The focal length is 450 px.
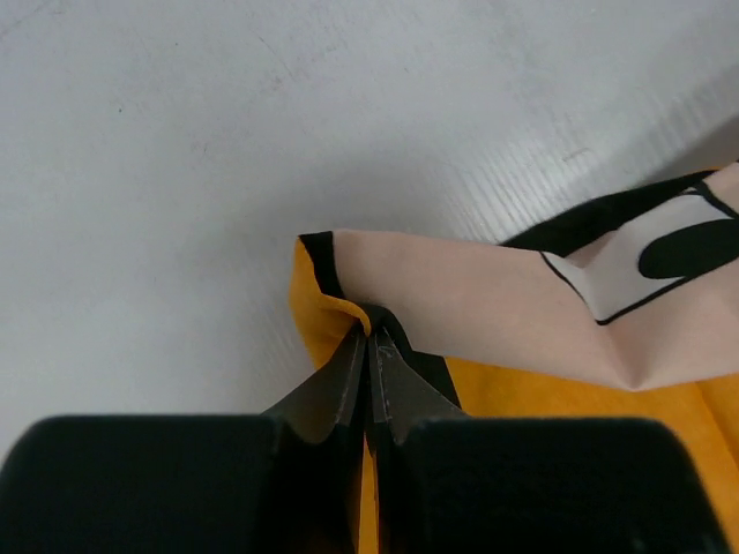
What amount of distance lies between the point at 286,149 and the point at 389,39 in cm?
5.9

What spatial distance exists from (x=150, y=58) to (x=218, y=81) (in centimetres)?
3.1

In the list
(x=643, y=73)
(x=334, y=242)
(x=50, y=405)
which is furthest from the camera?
(x=50, y=405)

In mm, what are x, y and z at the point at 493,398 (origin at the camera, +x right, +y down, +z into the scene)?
(52, 49, 192)

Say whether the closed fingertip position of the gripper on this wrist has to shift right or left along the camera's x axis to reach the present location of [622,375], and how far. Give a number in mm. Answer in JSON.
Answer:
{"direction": "right", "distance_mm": 81}

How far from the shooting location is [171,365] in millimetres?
206

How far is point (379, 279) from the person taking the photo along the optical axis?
0.144 metres

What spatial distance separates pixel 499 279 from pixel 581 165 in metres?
0.067

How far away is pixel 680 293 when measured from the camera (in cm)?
13.7

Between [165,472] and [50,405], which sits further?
[50,405]

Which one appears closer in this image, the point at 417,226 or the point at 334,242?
the point at 334,242

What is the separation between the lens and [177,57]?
7.33 inches

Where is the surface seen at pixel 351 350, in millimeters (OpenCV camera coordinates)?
(-5, 17, 118)

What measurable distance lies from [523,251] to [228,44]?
0.470 feet

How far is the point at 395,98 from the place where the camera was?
17.9cm

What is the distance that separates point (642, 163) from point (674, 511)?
17.8cm

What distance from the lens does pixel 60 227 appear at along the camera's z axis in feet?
0.662

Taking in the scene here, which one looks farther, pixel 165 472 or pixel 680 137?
pixel 680 137

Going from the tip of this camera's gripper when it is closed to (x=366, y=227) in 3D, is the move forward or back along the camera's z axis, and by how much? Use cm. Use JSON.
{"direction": "forward", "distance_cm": 3.8}

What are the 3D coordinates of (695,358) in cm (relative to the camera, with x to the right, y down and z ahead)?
(9.7, 2.2, 13.5)

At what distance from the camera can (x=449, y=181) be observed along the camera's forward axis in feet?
0.595

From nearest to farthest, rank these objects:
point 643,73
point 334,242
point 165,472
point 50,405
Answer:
point 165,472, point 334,242, point 643,73, point 50,405

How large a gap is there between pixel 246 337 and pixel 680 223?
0.558 feet

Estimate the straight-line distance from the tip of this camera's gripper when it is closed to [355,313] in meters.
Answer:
0.021

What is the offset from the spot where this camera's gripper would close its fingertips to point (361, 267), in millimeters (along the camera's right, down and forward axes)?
(-1, -23, -6)

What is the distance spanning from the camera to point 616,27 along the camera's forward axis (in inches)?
6.59

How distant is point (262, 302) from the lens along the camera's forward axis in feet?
0.647
